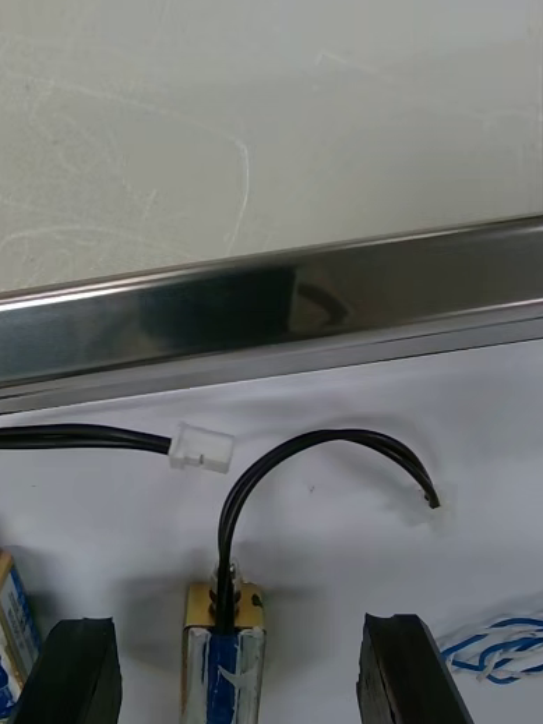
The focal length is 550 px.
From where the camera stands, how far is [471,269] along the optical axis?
0.253ft

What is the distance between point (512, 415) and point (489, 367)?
0.011 metres

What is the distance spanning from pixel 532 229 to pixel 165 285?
0.051m

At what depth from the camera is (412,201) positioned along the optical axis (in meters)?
0.103

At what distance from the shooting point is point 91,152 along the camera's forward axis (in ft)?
0.313

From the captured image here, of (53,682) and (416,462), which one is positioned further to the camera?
(416,462)

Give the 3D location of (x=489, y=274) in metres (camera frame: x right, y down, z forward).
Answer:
(0.030, -0.012, 0.078)

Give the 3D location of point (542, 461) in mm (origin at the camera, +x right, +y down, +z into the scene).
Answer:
(56, 20, 115)

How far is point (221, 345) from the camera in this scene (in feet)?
0.243

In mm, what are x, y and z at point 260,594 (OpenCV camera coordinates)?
(-2, 48, 112)

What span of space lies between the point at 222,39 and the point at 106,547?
3.81 inches

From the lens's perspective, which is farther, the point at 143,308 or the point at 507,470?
the point at 507,470

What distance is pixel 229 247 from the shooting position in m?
0.101

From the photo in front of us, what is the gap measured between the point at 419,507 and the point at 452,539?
1.1 centimetres

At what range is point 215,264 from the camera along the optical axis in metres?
0.072

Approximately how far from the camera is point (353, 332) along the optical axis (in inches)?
3.01

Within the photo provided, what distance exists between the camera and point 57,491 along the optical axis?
0.104 meters

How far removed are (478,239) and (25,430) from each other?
3.18 inches

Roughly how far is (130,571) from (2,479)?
1.24 inches

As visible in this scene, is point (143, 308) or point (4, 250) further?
point (4, 250)

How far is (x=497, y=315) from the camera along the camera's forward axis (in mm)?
80
